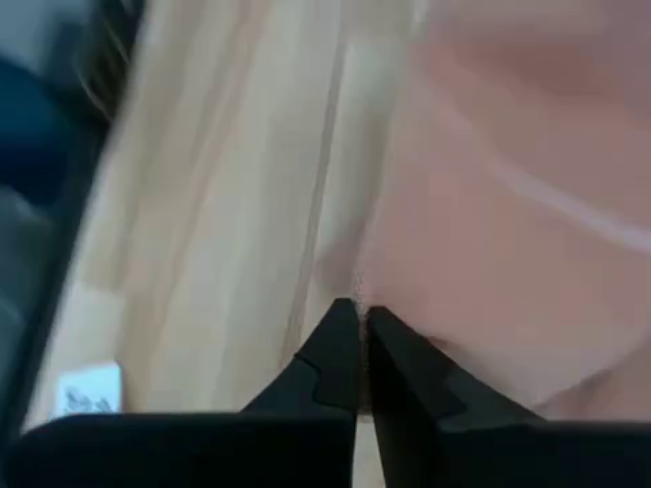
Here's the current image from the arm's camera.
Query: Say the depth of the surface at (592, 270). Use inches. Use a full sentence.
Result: The surface at (592, 270) appears at a camera distance of 9.2 in.
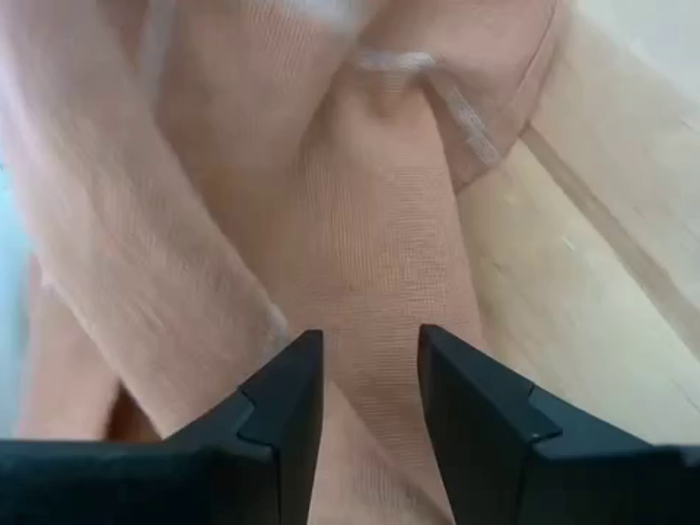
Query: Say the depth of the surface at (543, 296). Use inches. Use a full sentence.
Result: The surface at (543, 296) appears at a camera distance of 5.6 in.
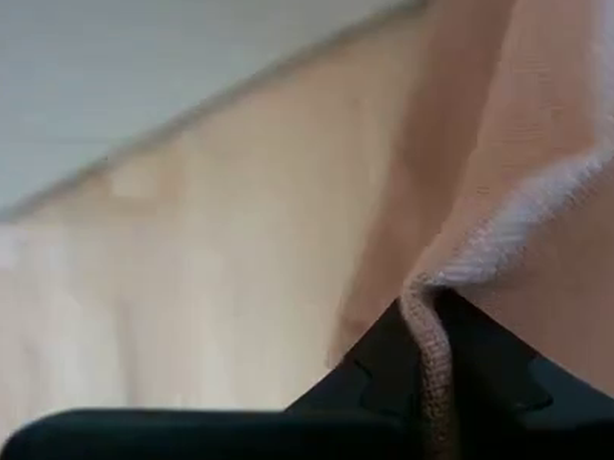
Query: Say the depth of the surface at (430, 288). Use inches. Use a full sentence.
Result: The surface at (430, 288) appears at a camera distance of 3.8 in.
